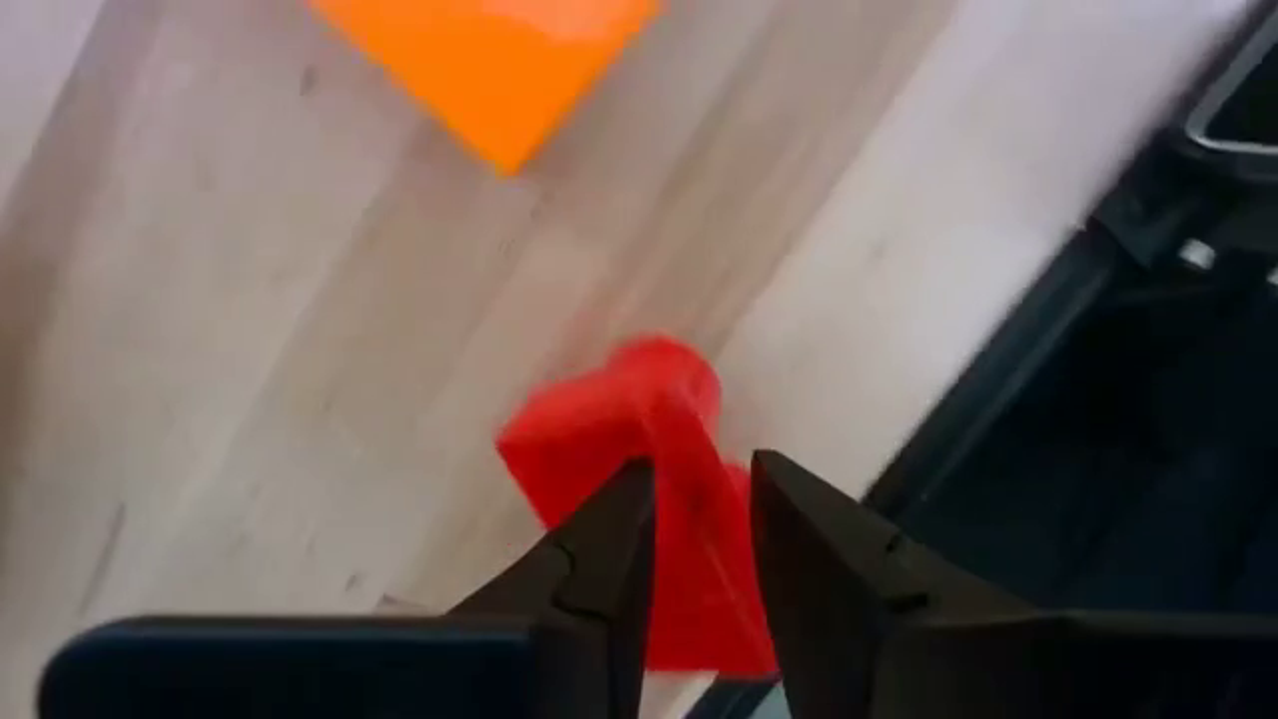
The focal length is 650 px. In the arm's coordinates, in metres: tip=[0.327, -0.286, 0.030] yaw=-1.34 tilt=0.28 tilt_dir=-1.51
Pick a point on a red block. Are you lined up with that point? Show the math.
Red block: at (691, 500)
Where the gripper would land: (704, 478)
Gap right in the image ≈ -0.003 m
Gap up in the image ≈ -0.002 m
Image right, in the arm's axes = (cos(yaw), sin(yaw)) = (cos(-1.34), sin(-1.34)) = (0.229, -0.973)
Image up, in the arm's axes = (-sin(yaw), cos(yaw)) = (0.973, 0.229)
Move = gap right · image right + gap up · image up = -0.003 · (0.229, -0.973) + (-0.002) · (0.973, 0.229) = (-0.003, 0.002) m
Target = tip + move = (0.327, -0.286) + (-0.003, 0.002) = (0.324, -0.284) m
Length of the move = √((-0.003)² + 0.002²) = 0.004 m
Lined up (within 0.02 m)? 0.004 < 0.02, so yes
